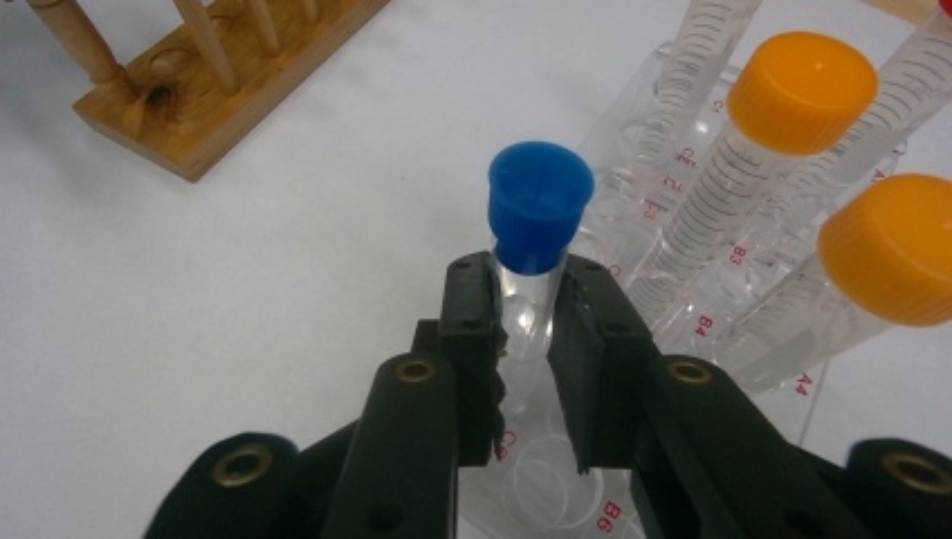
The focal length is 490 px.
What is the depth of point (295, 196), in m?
0.218
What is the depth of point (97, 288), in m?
0.193
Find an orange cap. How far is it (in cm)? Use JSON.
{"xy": [802, 95], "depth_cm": 8.2}
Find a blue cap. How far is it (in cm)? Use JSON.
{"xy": [539, 176], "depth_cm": 6.3}
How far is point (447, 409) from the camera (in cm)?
6.2
